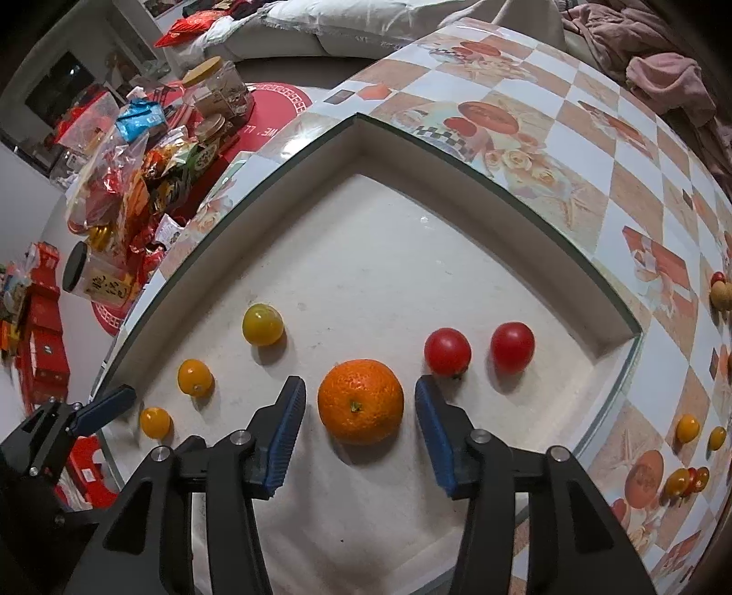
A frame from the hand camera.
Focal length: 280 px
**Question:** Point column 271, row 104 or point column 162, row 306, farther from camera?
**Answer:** point column 271, row 104

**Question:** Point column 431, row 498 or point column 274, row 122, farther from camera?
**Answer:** point column 274, row 122

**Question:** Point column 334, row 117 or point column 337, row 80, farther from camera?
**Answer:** point column 337, row 80

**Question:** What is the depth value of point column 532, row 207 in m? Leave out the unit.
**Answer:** 0.147

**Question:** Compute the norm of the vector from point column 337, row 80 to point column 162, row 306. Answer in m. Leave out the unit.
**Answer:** 1.412

